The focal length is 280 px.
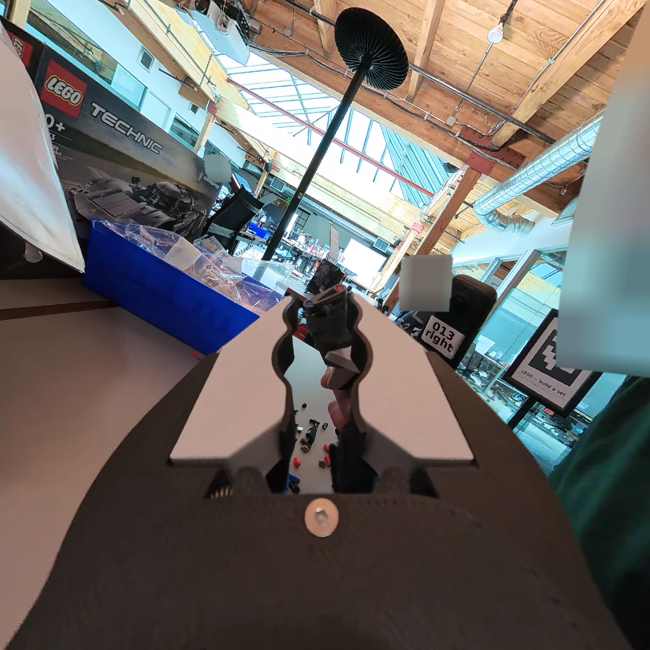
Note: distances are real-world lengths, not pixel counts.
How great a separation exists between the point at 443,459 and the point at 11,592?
0.228 meters

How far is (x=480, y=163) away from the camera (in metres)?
3.667

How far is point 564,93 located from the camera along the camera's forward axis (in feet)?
8.913

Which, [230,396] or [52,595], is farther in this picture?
[230,396]

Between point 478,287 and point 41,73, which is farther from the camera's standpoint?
point 41,73

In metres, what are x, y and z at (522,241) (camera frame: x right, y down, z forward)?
(2.908, -1.211, 4.077)

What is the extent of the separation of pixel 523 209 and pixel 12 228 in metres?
5.529

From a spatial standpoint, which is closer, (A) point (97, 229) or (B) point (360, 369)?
(B) point (360, 369)

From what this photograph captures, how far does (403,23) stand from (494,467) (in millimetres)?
4479

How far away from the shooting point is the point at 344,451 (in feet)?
0.676

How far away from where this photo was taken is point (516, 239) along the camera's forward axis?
4283 mm

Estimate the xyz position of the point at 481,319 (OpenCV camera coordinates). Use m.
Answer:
(0.142, -0.004, 0.252)

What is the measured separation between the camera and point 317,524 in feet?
0.169

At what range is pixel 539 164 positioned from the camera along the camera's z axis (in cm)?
258.0

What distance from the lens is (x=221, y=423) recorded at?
0.070 meters

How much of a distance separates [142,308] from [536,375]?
1171 millimetres

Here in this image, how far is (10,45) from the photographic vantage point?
23.9 centimetres

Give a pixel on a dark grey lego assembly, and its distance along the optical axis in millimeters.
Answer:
(327, 325), 157 millimeters
